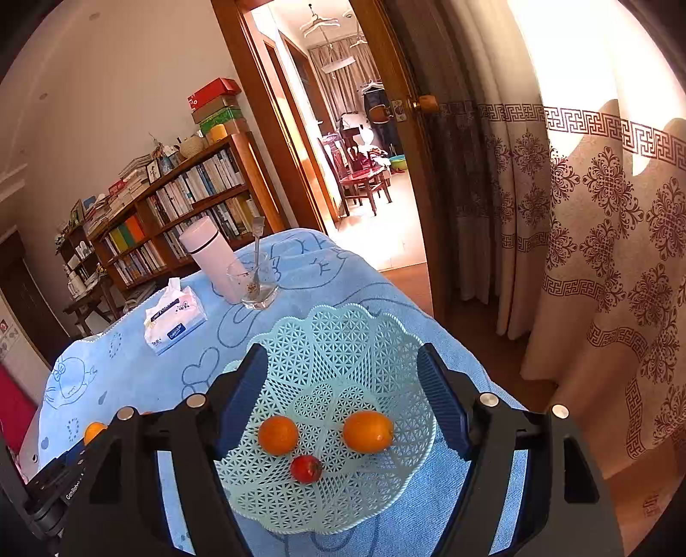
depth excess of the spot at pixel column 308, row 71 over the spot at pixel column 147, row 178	2174 millimeters
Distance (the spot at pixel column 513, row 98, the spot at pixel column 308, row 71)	4293 millimeters
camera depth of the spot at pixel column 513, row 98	442 millimeters
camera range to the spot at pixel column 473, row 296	1130 millimeters
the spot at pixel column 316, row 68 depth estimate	3551 millimeters
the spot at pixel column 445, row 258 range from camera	869 millimeters
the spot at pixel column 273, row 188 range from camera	1374 millimeters
